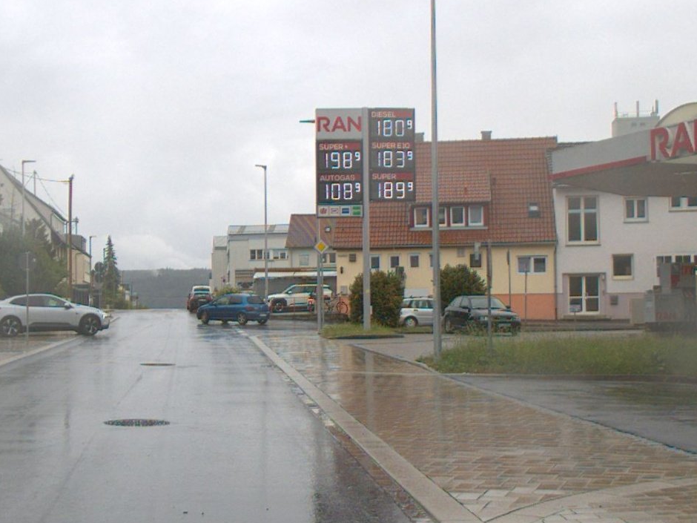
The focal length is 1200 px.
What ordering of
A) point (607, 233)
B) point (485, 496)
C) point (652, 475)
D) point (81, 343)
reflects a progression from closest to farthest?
point (485, 496)
point (652, 475)
point (81, 343)
point (607, 233)

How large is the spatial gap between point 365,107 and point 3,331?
1542 centimetres

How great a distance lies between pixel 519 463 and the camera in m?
10.9

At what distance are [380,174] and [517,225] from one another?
2542 cm

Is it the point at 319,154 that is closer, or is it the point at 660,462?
the point at 660,462

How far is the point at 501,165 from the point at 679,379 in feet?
154

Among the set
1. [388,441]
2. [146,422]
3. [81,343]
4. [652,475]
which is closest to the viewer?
[652,475]

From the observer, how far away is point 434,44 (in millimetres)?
25211

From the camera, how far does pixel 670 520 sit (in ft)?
26.6

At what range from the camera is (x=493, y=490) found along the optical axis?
9470 mm

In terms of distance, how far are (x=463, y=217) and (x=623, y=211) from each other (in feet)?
27.2

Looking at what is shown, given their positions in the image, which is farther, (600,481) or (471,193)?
(471,193)

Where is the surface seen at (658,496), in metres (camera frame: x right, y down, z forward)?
(2.22, 1.62, 8.84)

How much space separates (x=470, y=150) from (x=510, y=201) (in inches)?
169

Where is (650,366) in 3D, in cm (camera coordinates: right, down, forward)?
(557, 186, 2278)

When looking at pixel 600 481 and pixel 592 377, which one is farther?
pixel 592 377

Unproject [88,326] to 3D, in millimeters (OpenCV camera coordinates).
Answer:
(-9844, 2356, 44758)

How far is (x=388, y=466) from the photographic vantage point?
11.1 metres

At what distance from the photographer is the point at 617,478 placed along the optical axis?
9863 mm

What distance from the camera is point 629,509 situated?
8.45 m

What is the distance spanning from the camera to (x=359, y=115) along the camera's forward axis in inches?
1638

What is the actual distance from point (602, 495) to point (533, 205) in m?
61.1

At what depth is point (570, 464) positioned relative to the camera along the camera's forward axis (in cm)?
1089
